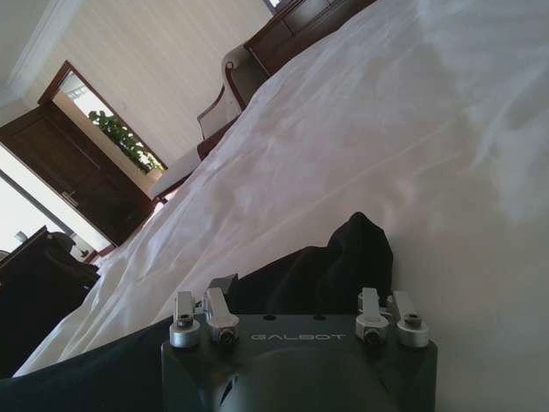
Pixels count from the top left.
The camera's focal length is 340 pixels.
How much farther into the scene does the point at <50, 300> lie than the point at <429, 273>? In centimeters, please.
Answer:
Roughly 277.7 centimetres.
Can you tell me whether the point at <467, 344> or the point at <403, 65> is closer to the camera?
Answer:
The point at <467, 344>.
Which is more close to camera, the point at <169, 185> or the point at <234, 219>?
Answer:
The point at <234, 219>.
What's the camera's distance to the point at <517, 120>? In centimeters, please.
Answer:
Roughly 21.7 centimetres.
